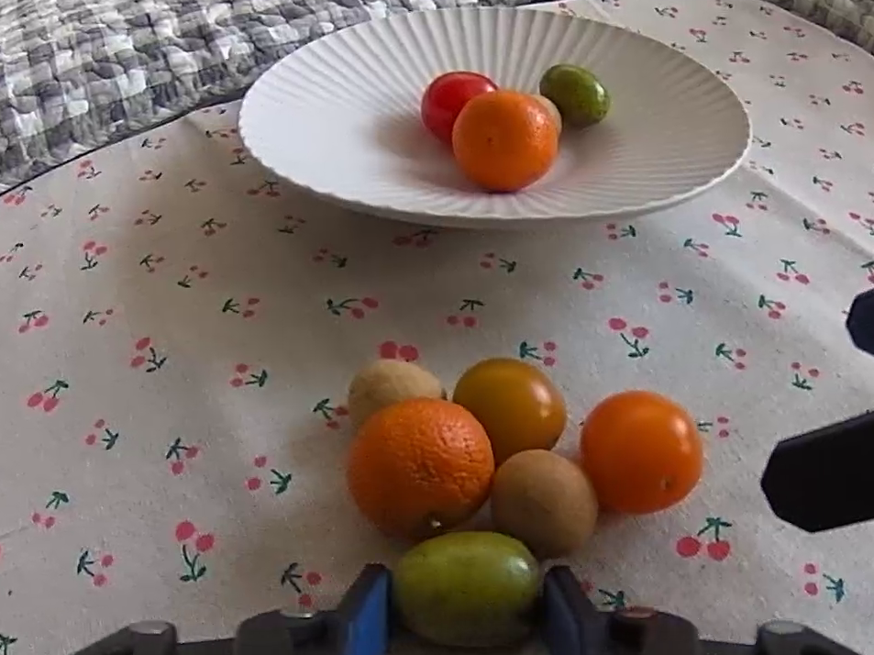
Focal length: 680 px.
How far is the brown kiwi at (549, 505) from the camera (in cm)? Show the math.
Physical size ≈ 2.8 cm
Opposite edges: (497, 470), (591, 533)
Size in pixels = √((591 - 497)² + (533 - 470)²) = 113 px
Depth = focal length · physical size / size in pixels = 680 · 2.8 / 113 = 16.8 cm
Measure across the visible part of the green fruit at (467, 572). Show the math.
Physical size ≈ 2.7 cm
Opposite edges: (467, 530), (467, 649)
Size in pixels = 649 - 530 = 119 px
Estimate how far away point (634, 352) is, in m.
0.223
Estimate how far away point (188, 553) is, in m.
0.178
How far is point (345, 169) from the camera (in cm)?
25.4
